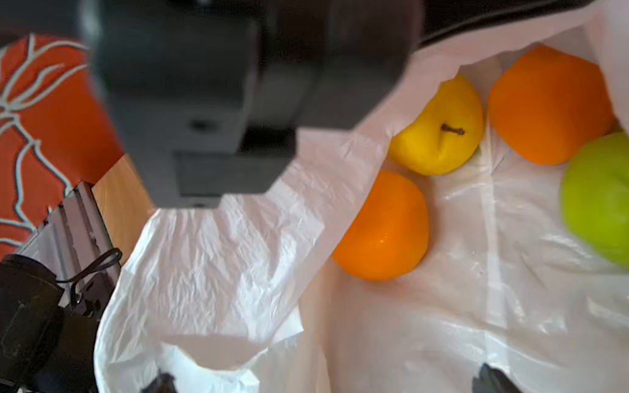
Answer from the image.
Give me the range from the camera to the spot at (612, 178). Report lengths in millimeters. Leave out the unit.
208

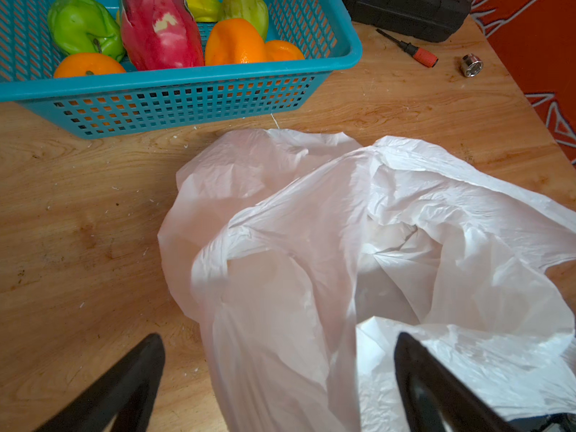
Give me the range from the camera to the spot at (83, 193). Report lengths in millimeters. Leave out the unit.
245

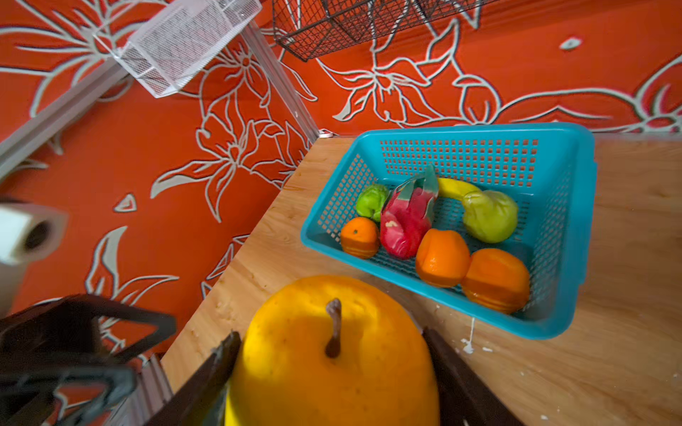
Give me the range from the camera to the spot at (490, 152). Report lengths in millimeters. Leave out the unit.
377

